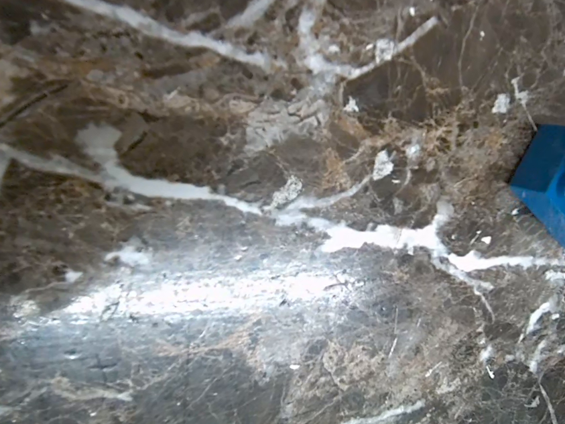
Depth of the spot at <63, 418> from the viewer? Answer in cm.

About 14.7 cm.

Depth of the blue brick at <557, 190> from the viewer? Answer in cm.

About 18.7 cm.

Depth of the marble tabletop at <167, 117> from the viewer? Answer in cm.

About 13.6 cm.

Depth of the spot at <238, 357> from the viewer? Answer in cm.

About 16.7 cm.

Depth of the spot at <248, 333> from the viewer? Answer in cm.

About 16.5 cm.

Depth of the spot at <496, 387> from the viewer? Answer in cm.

About 23.5 cm.

